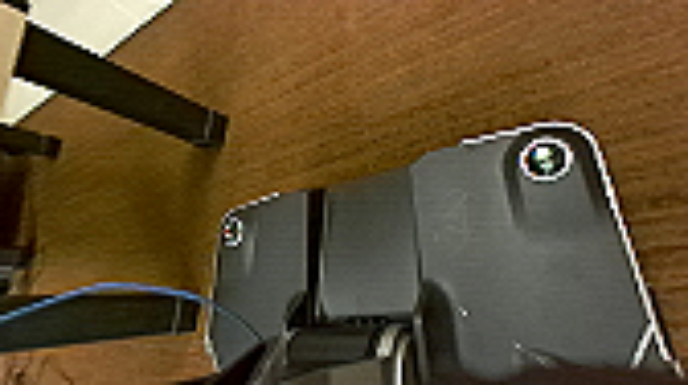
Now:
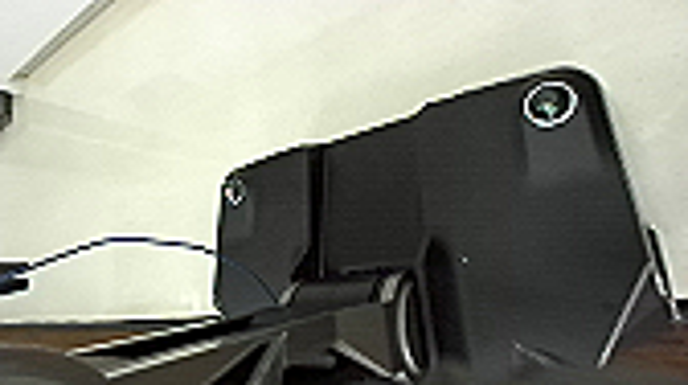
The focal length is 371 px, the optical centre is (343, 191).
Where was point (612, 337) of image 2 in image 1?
out of view
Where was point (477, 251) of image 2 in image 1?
[476, 305]
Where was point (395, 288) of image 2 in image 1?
[391, 345]
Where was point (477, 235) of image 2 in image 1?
[475, 288]
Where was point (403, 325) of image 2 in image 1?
[400, 383]
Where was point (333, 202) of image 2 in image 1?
[332, 246]
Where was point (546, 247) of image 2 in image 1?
[545, 304]
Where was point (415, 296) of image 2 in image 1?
[413, 352]
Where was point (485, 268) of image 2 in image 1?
[484, 322]
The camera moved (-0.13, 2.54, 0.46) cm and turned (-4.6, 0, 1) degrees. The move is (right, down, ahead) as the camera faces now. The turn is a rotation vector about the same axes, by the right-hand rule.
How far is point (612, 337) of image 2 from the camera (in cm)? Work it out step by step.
Same point in image 1: out of view, so can't triangulate
Estimated depth ≈ 36.8 cm
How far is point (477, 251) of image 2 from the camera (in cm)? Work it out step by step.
Same point in image 1: (476, 305)
Lens distortion: small
With the camera's turn undone = (476, 305) rotated by (4.6, 0, -1) degrees = (475, 271)
Shift in y = 271 − 251 = 20 px
Pixels from centre = 271 − 191 = 80 px
Depth = (focal length × move down − pixels from centre × move ahead) ÷ shift = (371 × 2.54 − 80 × 0.46) ÷ 20 = (942.34 − 36.8) ÷ 20 = 905.54 ÷ 20 = 45.3 cm
